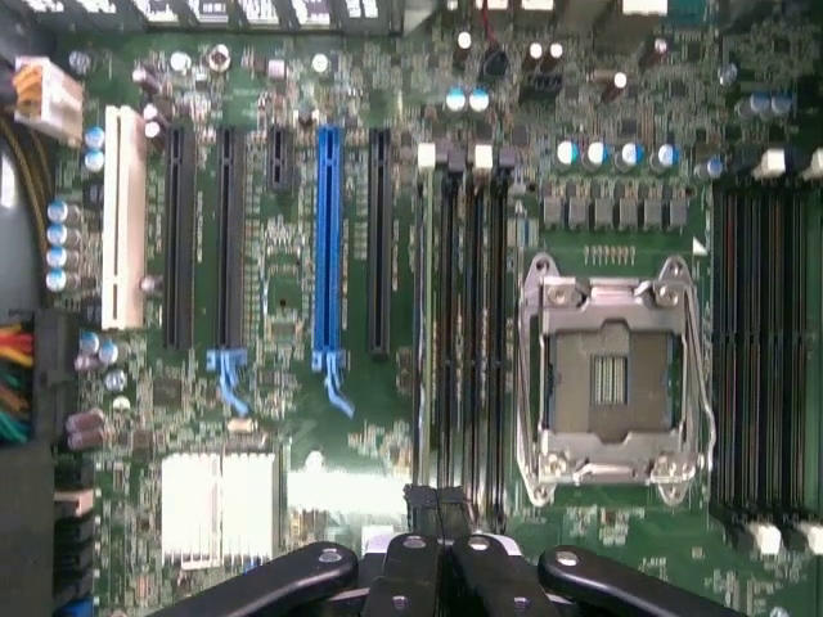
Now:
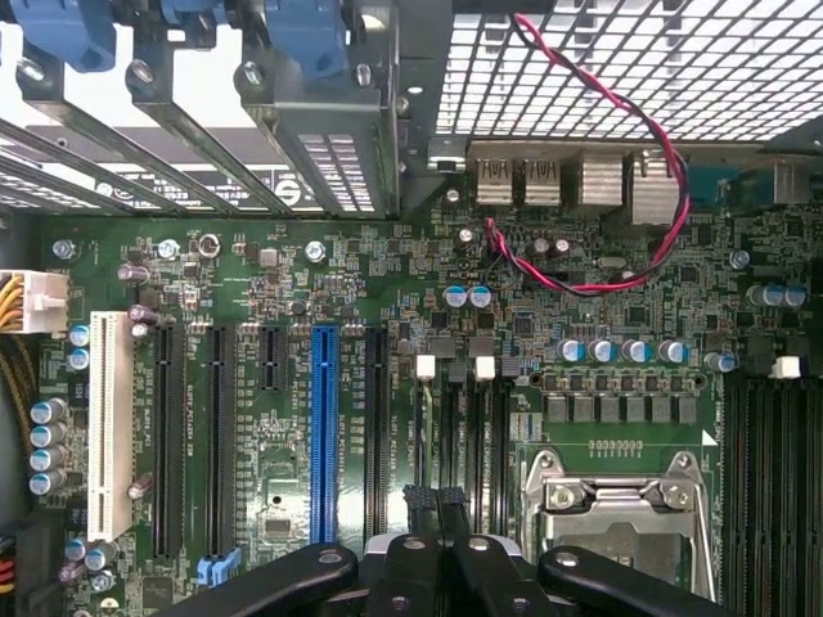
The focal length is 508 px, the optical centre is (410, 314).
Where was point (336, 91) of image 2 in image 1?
out of view
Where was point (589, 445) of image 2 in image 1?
[584, 251]
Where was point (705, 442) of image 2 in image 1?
[695, 250]
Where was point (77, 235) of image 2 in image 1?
[92, 49]
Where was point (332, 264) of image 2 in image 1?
[337, 77]
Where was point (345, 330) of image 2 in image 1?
[349, 140]
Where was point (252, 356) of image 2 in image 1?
[260, 165]
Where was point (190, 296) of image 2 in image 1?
[201, 107]
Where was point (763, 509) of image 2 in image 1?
[751, 312]
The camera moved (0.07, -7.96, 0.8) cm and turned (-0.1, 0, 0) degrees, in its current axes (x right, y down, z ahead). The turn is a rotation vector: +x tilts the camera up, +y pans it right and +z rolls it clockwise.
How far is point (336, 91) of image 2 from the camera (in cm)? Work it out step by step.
In image 1: out of view, so can't triangulate
Estimated depth ≈ 9.3 cm
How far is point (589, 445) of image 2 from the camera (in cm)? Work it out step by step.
In image 1: (584, 251)
Lens distortion: small
Without the rotation = (584, 251) rotated by (0.1, 0, 0) degrees = (584, 250)
Disparity in y = 250 − 445 = -195 px
Pixels from centre = 250 − 314 = -64 px
Depth = (focal length × move down − pixels from centre × move ahead) ÷ disparity = (508 × (-7.96) − (-64) × 0.8) ÷ (-195) = (-4043.68 − (-51.2)) ÷ (-195) = -3992.48 ÷ (-195) = 20.5 cm
